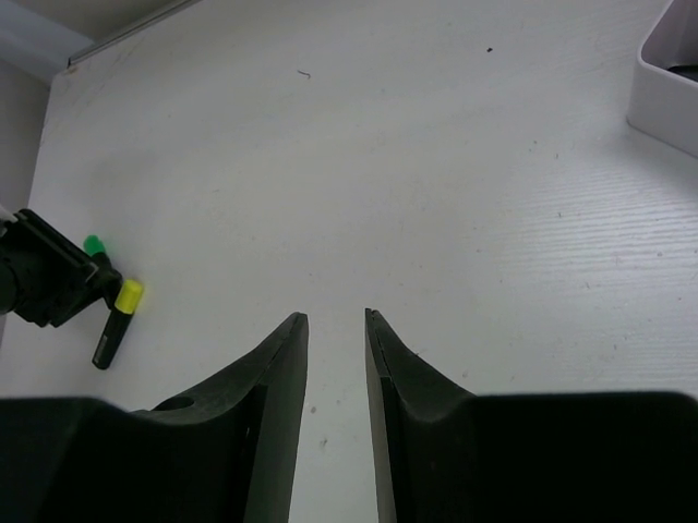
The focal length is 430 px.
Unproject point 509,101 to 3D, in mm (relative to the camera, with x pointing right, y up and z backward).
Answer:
(122, 125, -330)

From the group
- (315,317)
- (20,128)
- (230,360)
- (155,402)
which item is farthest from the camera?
(20,128)

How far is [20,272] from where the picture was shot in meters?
0.361

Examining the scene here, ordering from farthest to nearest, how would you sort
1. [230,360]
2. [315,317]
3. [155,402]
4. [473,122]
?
[155,402] → [230,360] → [315,317] → [473,122]

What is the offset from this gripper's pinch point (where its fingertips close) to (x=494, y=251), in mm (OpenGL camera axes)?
(110, 29, -164)

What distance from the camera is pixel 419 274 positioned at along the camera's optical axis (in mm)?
337

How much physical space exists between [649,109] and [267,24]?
0.393 m

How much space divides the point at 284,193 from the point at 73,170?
388 mm

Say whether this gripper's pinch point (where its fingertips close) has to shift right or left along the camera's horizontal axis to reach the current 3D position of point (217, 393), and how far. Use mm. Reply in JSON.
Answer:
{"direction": "left", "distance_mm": 19}

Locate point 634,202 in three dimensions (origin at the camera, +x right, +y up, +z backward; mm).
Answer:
(184, 41, -278)

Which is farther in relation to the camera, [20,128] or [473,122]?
[20,128]

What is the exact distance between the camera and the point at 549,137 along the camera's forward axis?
311 mm

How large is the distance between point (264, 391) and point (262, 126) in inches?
16.18

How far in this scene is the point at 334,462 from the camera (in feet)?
1.110

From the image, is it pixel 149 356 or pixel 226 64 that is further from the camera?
pixel 226 64

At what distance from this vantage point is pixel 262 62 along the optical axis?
1.538 feet

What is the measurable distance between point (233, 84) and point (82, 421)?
1.677 feet

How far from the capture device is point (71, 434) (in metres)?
0.032

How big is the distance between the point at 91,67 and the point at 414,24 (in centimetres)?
52.8

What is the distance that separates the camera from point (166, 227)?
487mm

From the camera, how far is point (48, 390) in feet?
1.732

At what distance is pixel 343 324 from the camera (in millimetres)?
359

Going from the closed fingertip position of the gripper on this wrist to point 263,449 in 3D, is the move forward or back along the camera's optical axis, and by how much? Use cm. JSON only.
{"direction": "back", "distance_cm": 7.1}

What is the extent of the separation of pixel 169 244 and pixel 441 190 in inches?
12.12

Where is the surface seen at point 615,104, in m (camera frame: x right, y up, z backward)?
(0.183, 0.111, -0.295)

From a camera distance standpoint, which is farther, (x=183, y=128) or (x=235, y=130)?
(x=183, y=128)

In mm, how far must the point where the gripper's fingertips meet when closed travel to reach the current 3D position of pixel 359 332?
205
